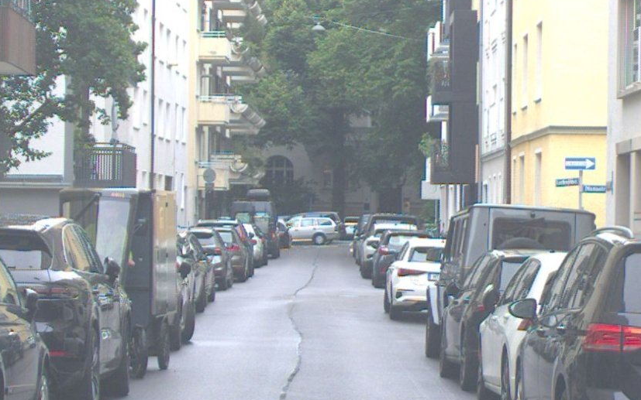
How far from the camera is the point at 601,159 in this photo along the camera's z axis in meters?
62.5

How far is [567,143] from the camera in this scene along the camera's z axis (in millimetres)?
66476

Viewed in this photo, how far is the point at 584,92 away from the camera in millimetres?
64673

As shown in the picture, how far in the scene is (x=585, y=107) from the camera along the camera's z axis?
64691mm

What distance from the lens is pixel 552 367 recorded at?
734 inches

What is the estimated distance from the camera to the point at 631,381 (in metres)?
15.9

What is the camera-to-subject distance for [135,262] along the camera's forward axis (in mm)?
28126
